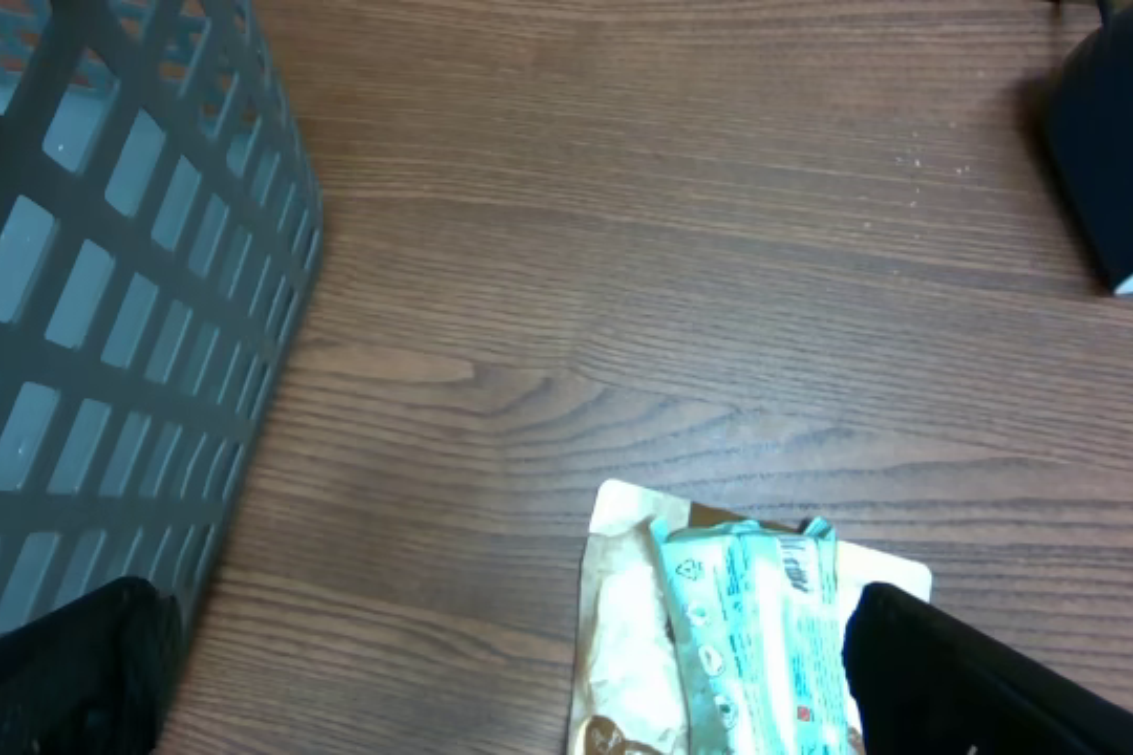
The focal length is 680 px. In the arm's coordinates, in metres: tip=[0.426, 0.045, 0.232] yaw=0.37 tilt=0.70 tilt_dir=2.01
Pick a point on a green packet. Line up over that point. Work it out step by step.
Green packet: at (750, 575)
Where the gripper would land: (520, 570)
Error right in the picture ≈ 0.097 m
Error up in the picture ≈ -0.001 m
Picture right, in the arm's axes = (cos(yaw), sin(yaw)) = (cos(0.37), sin(0.37)) = (0.932, 0.362)
Picture up, in the arm's axes = (-sin(yaw), cos(yaw)) = (-0.362, 0.932)
Move = error right * picture right + error up * picture up = 0.097 * (0.932, 0.362) + (-0.001) * (-0.362, 0.932) = (0.091, 0.034) m
New position = tip + move = (0.426, 0.045) + (0.091, 0.034) = (0.517, 0.079) m
Distance to move = sqrt(0.091^2 + 0.034^2) = 0.097 m
Lined up to begin with (within 0.02 m)? 0.097 >= 0.02, so no
